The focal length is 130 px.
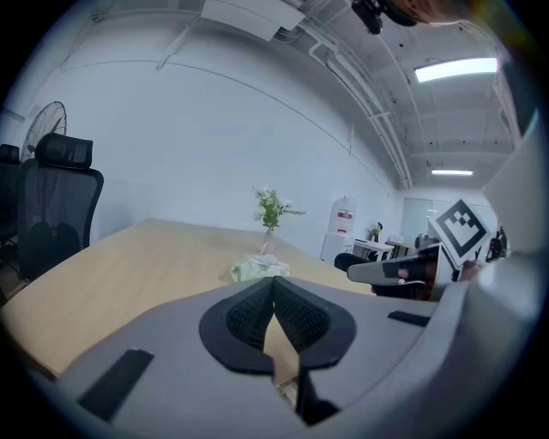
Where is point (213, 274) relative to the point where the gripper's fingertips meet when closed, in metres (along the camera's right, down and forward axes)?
(-0.185, 0.116, 0.231)

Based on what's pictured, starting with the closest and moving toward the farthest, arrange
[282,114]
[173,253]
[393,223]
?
[173,253] → [282,114] → [393,223]

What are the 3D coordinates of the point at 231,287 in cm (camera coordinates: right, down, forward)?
(-3.2, 5.3, 8.7)

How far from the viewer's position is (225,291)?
3.20 inches

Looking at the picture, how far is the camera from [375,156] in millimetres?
2335

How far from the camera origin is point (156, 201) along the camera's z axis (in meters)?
0.738

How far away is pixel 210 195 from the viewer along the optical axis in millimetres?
928

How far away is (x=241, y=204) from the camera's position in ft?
3.468

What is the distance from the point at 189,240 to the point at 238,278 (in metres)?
0.387

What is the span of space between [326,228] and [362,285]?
127.7 centimetres

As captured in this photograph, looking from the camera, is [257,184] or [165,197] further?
[257,184]

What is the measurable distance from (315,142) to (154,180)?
64.55 inches

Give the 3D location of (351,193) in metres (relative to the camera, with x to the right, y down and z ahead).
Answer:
(1.240, -0.380, 1.871)

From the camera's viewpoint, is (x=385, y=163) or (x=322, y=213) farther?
(x=385, y=163)

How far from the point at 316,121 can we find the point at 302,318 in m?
1.919

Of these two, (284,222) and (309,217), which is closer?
(284,222)

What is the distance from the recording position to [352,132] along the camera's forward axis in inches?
70.19

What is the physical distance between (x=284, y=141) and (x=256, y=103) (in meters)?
0.469

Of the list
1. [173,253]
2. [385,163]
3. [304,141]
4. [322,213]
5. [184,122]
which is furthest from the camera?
[385,163]

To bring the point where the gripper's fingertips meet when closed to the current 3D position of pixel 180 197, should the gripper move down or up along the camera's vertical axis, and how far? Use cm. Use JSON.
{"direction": "up", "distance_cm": 19.6}

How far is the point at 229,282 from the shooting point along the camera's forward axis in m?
0.325

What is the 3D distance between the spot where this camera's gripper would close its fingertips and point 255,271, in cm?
24.3

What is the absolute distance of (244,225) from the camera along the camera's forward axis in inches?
42.73

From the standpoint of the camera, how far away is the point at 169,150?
0.734 meters

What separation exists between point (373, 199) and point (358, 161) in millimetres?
1017

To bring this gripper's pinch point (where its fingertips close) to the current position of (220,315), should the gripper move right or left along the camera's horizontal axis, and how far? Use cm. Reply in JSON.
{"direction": "left", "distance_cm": 3.5}

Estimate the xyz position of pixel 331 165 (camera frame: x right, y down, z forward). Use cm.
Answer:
(76.9, -69.4, 157.0)
